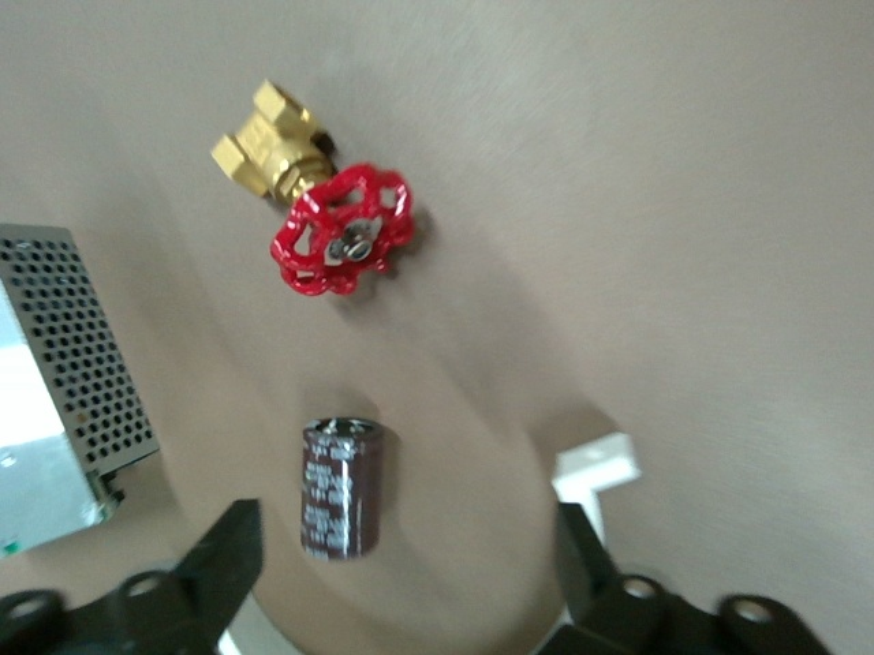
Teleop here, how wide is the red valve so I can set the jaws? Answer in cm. 4.7 centimeters
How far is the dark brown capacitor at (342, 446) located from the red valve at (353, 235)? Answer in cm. 7.1 centimeters
